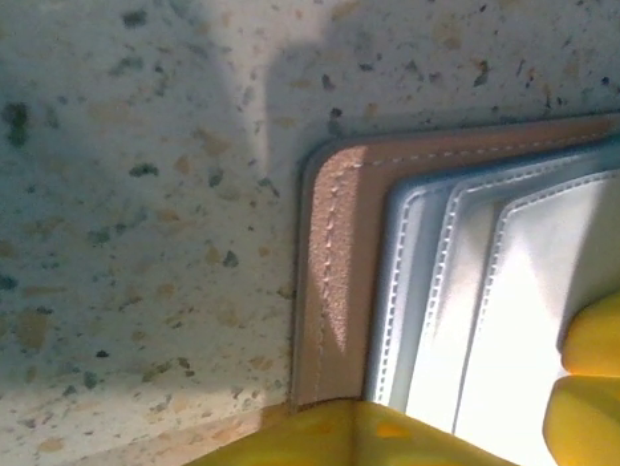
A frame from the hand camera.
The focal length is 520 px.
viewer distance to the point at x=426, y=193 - 73 mm
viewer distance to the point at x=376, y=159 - 69 mm
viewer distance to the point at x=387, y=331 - 83 mm
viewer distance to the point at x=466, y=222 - 80 mm
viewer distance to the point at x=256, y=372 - 83 mm
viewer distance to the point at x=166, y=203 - 62 mm
